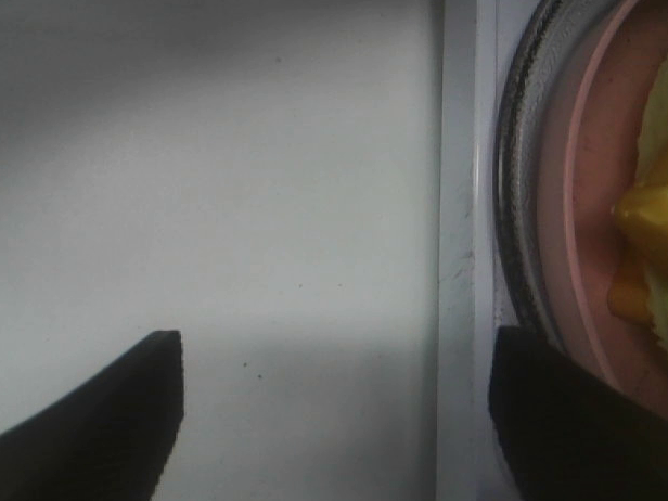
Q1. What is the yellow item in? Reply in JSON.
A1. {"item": "yellow item", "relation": "in", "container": "pink dish"}

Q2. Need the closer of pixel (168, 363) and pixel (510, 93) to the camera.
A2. Pixel (168, 363) is closest.

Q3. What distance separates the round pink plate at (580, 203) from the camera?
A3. The depth is 8.0 inches.

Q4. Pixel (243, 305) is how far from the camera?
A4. Somewhere near 9.0 inches.

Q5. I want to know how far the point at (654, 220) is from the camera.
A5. About 6.3 inches.

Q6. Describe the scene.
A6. A mostly bare, pale surface with a few dark specks fills the left and middle of the view. A raised strip runs down its right side, and beyond it part of a round pink dish holding something yellow is visible. Two dark gripper fingers reach in from the lower corners.

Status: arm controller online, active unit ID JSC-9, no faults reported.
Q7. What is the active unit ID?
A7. JSC-9

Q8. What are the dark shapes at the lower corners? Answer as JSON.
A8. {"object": "gripper fingers"}

